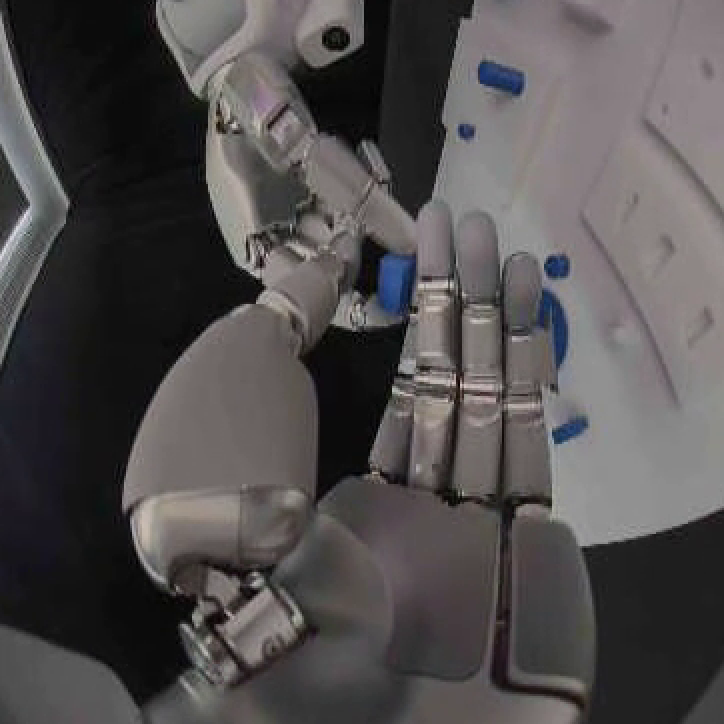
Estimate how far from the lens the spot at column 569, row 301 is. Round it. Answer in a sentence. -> Seen from the camera, the spot at column 569, row 301 lies at a depth of 0.16 meters.
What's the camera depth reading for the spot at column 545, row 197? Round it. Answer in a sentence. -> Relative to the camera, the spot at column 545, row 197 sits at a depth of 0.16 meters.
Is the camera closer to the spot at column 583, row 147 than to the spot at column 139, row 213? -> Yep
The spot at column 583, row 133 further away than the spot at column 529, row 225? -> Nope
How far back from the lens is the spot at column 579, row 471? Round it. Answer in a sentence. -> The scene depth at the spot at column 579, row 471 is 0.18 meters.
